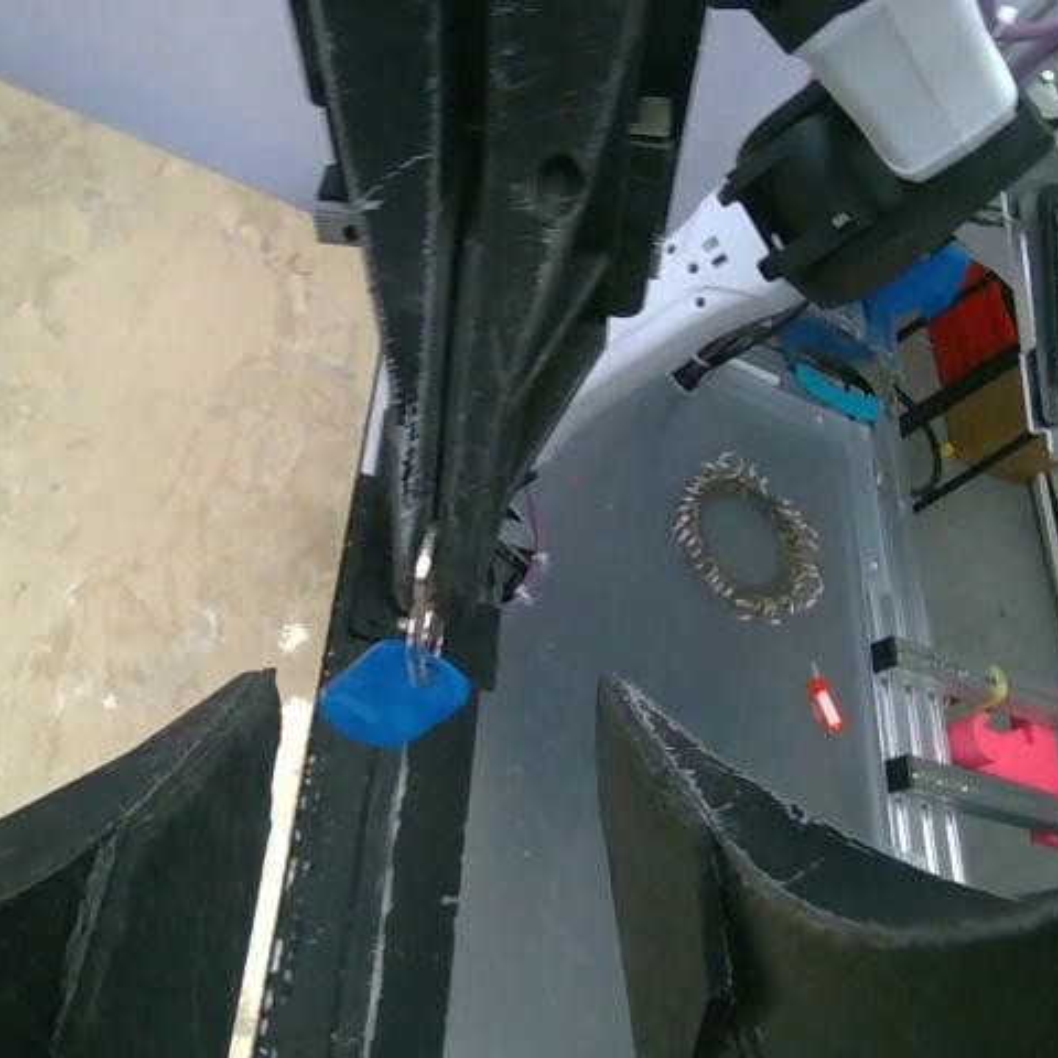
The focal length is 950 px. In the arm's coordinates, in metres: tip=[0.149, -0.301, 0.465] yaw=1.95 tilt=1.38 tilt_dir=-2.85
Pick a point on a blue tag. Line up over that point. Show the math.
Blue tag: at (404, 704)
Spot straight below the gripper: (376, 739)
Error right in the image ≈ 0.005 m
Error up in the image ≈ 0.008 m
Image right, in the arm's axes = (cos(yaw), sin(yaw)) = (cos(1.95), sin(1.95)) = (-0.370, 0.929)
Image up, in the arm's axes = (-sin(yaw), cos(yaw)) = (-0.929, -0.370)
Move = error right × image right + error up × image up = 0.005 × (-0.370, 0.929) + 0.008 × (-0.929, -0.370) = (-0.009, 0.002) m
Goal = tip + move = (0.149, -0.301) + (-0.009, 0.002) = (0.140, -0.299) m
Length of the move = √((-0.009)² + 0.002²) = 0.009 m
Lined up before the move (within 0.02 m)? 0.009 < 0.02, so yes
